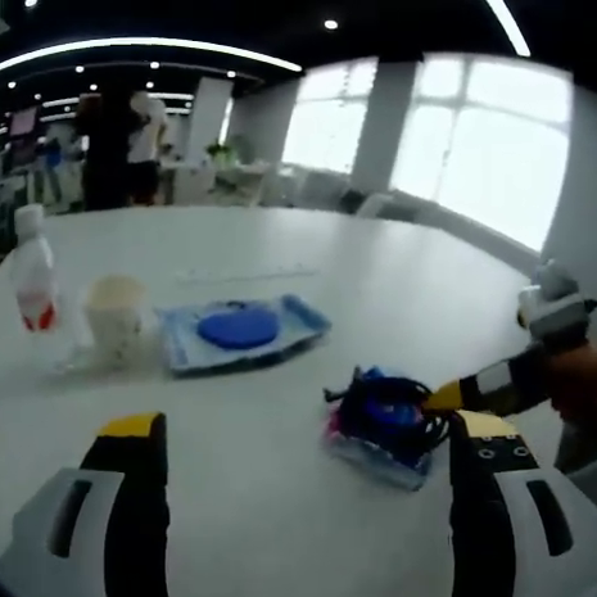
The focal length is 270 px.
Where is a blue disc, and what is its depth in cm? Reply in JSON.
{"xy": [245, 328], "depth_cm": 33.5}
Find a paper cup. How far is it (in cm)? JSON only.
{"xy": [113, 301], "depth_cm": 21.9}
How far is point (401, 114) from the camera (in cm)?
229.5
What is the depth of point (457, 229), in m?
2.13
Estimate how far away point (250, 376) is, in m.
0.28
